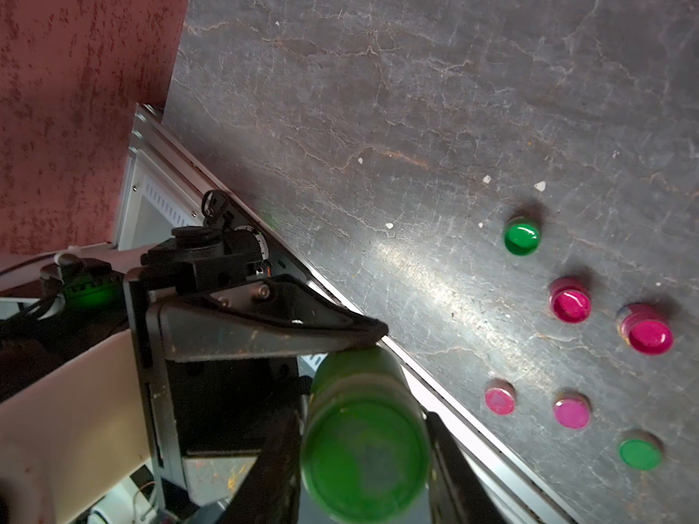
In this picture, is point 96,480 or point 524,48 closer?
point 96,480

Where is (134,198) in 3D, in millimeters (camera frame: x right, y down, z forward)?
(-395, -110, 592)

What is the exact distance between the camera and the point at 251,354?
4.43 inches

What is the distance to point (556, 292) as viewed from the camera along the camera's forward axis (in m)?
0.278

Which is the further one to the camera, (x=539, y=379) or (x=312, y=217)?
(x=312, y=217)

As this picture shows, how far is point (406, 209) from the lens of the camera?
355 millimetres

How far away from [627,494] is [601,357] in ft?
0.465

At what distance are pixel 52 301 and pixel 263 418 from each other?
0.564ft

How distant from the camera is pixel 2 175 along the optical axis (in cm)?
46.0

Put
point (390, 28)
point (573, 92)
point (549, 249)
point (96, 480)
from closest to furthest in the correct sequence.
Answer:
point (96, 480) → point (573, 92) → point (549, 249) → point (390, 28)

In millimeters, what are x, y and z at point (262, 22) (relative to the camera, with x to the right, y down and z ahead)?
(-107, -279, 389)

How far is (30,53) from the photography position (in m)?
0.401

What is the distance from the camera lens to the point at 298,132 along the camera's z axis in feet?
1.312

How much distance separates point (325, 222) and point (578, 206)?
10.85 inches

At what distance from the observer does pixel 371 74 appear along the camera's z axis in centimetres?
33.9

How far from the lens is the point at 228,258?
158mm

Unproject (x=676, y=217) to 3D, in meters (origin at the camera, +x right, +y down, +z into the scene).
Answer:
(0.272, -0.034, 0.247)

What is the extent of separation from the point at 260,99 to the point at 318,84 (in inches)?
3.59

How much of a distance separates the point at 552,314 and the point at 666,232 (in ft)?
0.365

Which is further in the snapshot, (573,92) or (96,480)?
(573,92)

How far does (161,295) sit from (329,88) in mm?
313

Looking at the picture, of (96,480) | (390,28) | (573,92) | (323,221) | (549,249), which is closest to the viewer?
(96,480)

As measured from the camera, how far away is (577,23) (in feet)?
0.816
